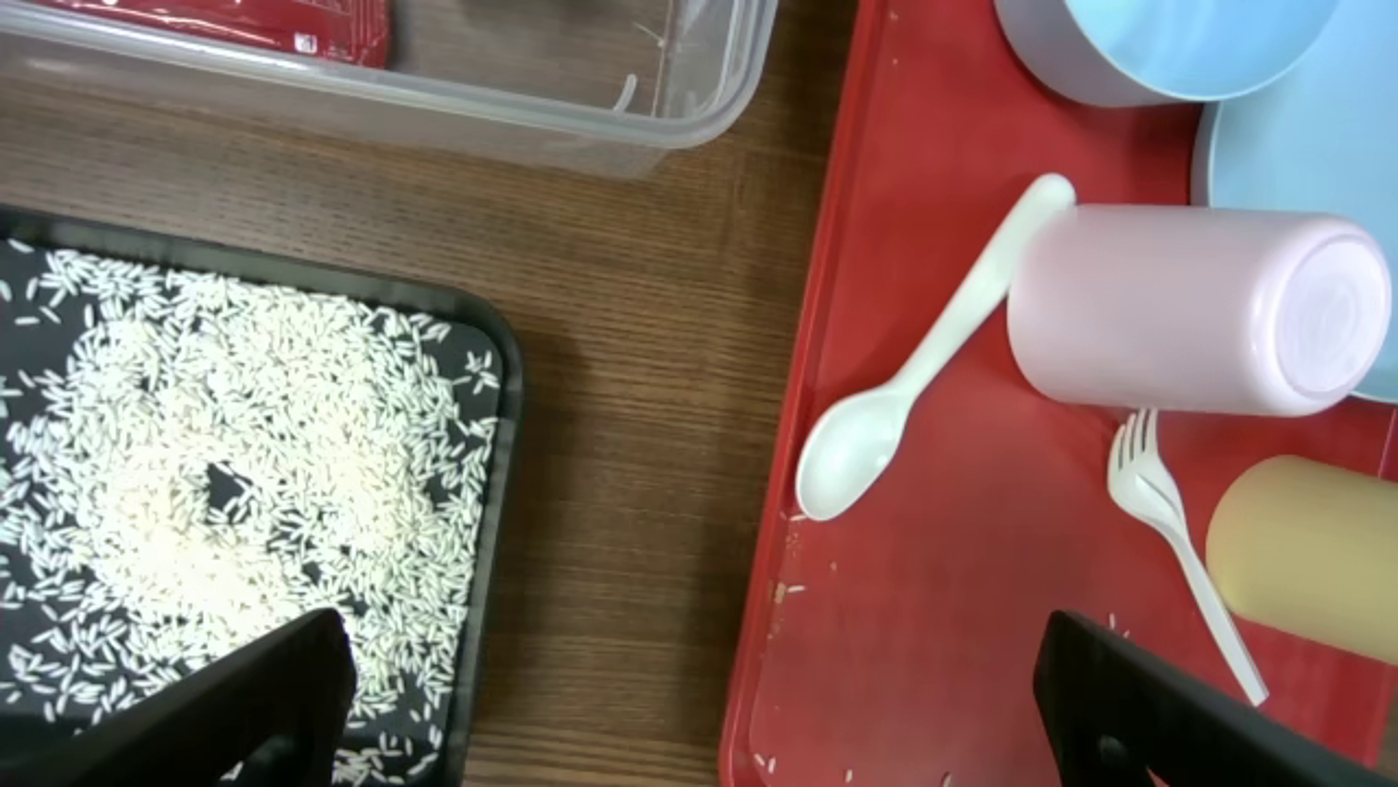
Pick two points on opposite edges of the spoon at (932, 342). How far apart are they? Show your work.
True size ≈ 15.7 cm
Edges: (802, 505), (1064, 178)
Size in the image = √((1064 − 802)² + (505 − 178)²) = 419 px
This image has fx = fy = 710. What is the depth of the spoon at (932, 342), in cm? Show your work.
Distance from the camera = focal length × true size / size in the image = 710 × 15.7 / 419 = 26.6 cm
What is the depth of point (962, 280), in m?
0.27
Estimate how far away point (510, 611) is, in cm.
25.5
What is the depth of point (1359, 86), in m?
0.29
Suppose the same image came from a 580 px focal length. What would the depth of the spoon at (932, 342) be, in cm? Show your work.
Distance from the camera = focal length × true size / size in the image = 580 × 15.7 / 419 = 21.7 cm
